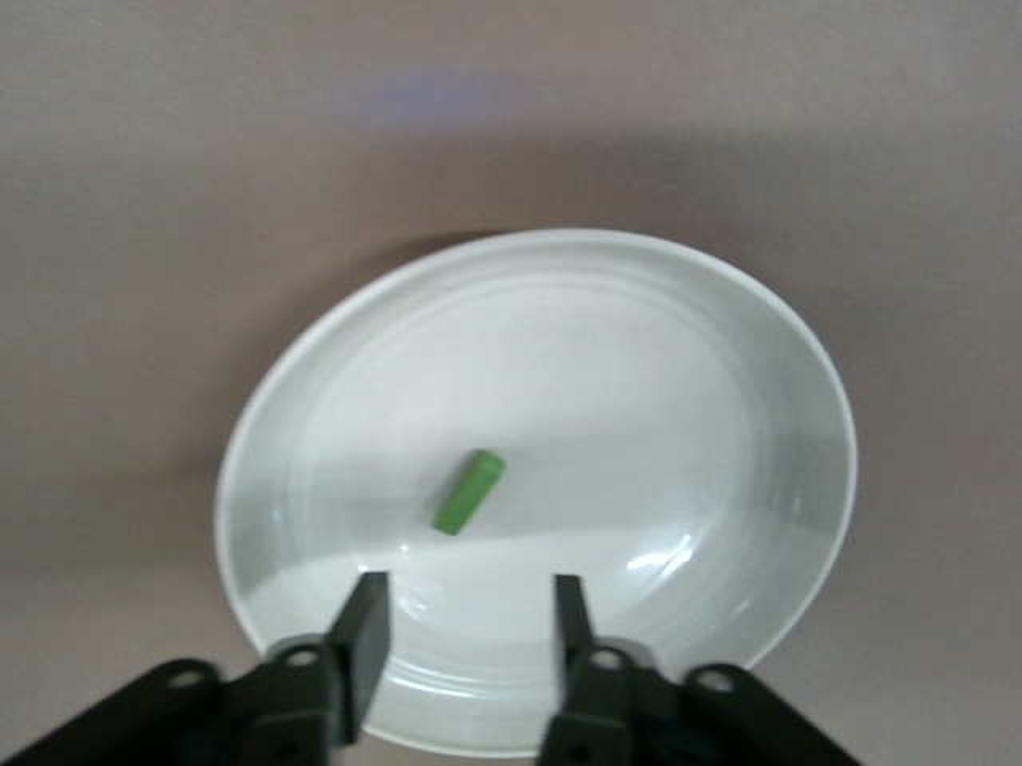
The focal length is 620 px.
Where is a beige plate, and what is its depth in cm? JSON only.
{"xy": [639, 401], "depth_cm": 20.0}
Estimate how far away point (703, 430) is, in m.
0.207
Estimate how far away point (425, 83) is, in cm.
15.8
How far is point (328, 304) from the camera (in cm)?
17.8
